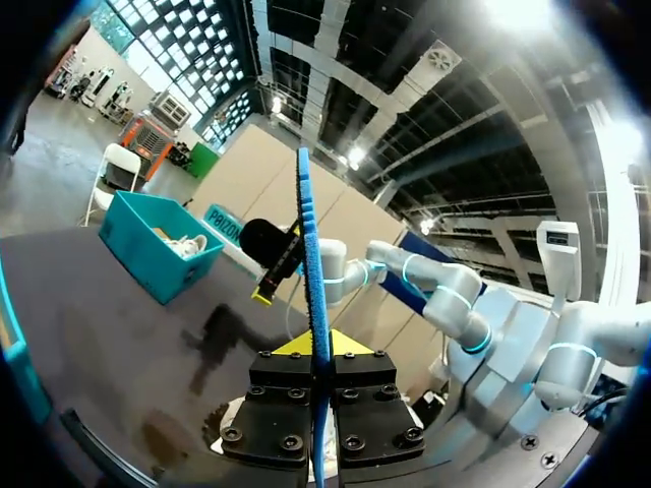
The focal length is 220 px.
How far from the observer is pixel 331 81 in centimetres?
468.8

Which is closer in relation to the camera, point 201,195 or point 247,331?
point 247,331

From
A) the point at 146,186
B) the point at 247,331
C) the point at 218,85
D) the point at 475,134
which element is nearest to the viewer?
the point at 247,331

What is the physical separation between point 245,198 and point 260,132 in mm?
911

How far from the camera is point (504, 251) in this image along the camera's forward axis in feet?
17.421

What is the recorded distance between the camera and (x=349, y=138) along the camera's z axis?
677.6cm

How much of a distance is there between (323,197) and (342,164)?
5945 mm

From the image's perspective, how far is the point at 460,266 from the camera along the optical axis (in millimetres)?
508

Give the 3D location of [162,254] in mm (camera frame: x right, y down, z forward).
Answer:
(-367, 13, 389)

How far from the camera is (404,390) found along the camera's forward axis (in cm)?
244.9

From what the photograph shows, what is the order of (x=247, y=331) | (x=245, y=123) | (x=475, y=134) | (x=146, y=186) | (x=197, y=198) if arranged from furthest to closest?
(x=245, y=123), (x=475, y=134), (x=146, y=186), (x=197, y=198), (x=247, y=331)

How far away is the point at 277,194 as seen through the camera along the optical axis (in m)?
2.460

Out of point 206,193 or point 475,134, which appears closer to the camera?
point 206,193

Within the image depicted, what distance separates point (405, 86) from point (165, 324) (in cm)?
530.3

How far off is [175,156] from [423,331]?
8.156 m

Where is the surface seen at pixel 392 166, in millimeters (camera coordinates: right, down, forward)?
(2350, -2844, 6737)

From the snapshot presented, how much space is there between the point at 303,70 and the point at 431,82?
4.040 m

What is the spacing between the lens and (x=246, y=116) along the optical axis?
23.503ft

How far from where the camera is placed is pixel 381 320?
7.881 feet

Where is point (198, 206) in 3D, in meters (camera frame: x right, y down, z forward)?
(-1.608, -0.545, 2.407)

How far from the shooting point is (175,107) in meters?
1.899

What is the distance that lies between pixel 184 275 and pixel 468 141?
601.9cm

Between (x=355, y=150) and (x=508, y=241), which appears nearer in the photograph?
(x=508, y=241)
